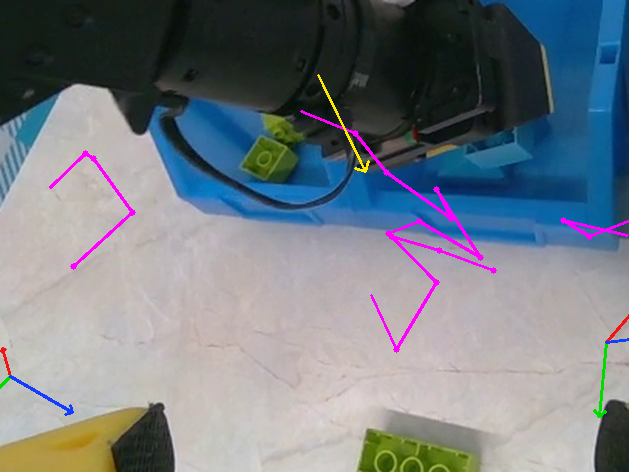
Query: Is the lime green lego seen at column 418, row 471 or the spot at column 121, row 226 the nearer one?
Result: the lime green lego seen at column 418, row 471
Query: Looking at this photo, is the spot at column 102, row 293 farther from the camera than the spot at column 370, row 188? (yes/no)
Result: yes
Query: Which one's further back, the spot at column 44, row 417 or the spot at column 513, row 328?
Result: the spot at column 44, row 417
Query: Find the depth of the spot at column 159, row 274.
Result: around 518 millimeters
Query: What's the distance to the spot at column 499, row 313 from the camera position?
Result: around 363 millimeters
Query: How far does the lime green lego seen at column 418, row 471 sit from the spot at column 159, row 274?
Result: around 277 millimeters
